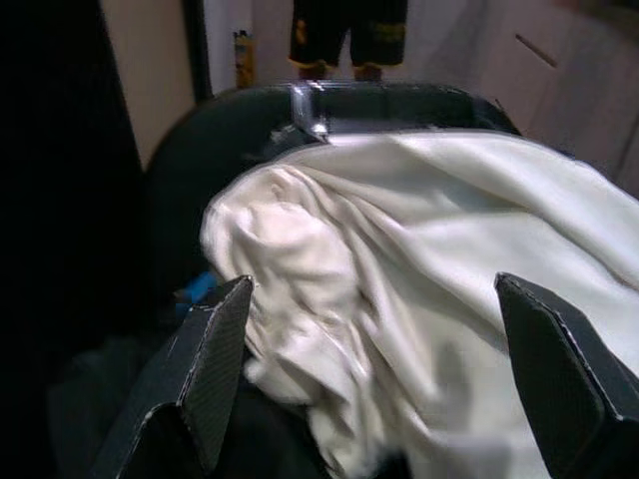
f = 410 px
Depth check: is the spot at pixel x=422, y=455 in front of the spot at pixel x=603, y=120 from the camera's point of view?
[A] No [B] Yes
B
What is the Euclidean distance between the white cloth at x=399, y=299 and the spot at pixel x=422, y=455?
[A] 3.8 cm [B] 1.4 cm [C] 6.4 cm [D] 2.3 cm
C
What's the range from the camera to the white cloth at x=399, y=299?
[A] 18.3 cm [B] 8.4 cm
A
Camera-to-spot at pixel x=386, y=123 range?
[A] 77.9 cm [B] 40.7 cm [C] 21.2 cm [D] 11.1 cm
B
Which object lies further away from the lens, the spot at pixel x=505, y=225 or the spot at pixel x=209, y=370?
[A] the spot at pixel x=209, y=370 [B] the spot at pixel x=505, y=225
B
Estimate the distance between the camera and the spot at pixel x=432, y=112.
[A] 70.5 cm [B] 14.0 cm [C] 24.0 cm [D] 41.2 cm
D
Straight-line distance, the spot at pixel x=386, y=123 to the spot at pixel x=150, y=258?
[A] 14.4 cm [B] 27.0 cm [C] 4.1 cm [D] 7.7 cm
B
